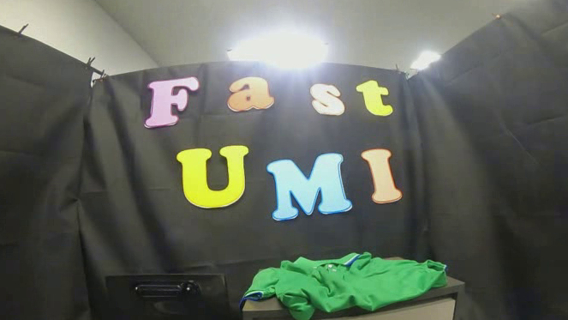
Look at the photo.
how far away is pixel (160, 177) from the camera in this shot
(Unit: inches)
About 45.6in.
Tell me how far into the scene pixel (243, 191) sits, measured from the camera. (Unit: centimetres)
It's about 122.8cm away.
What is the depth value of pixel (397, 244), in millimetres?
Roughly 1177mm from the viewpoint.
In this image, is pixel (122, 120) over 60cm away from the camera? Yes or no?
yes
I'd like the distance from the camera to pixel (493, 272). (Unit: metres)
Depth: 0.834m.
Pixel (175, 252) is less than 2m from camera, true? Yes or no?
yes
